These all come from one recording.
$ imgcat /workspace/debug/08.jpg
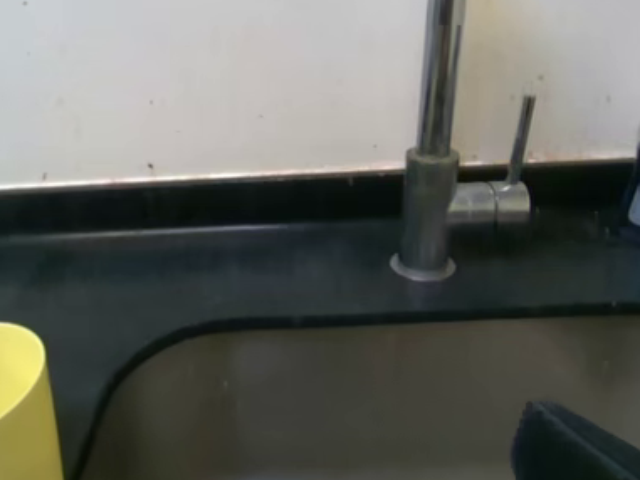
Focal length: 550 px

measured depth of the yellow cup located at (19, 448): 21.7 cm
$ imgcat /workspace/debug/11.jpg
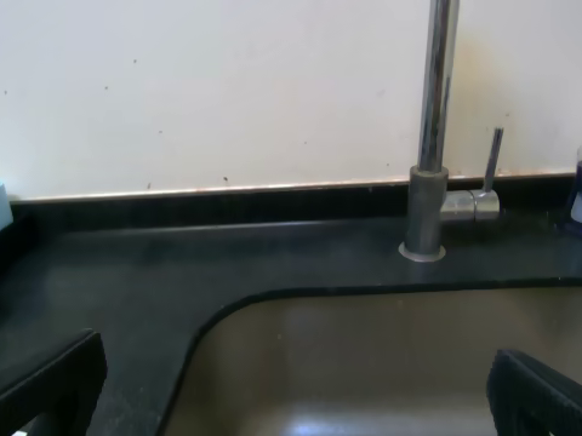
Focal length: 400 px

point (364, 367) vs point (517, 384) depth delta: 20.1 cm
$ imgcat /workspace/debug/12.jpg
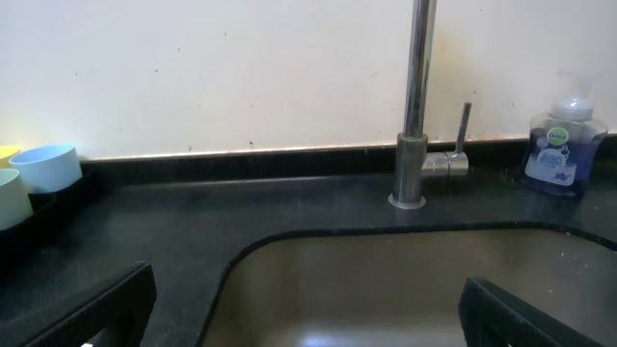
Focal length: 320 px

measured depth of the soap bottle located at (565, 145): 35.4 cm
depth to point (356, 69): 47.4 cm
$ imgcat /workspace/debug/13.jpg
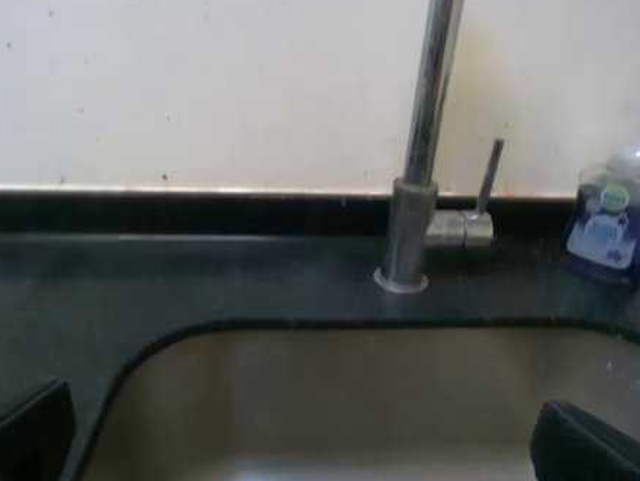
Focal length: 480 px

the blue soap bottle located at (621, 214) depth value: 37.4 cm
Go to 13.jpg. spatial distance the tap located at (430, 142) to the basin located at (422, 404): 18.0 cm
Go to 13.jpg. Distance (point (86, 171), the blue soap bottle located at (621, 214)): 47.8 cm
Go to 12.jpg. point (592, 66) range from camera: 45.8 cm
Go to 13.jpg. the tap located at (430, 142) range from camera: 34.4 cm
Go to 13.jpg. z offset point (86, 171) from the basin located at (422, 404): 16.9 cm
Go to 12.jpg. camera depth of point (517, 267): 28.8 cm
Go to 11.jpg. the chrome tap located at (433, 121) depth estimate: 35.4 cm
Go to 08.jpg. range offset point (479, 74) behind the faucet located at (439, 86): 13.1 cm
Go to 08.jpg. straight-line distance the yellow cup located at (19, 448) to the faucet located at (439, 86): 31.6 cm
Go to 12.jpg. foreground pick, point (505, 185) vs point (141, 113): Point (505, 185)
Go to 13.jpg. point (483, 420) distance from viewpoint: 27.9 cm
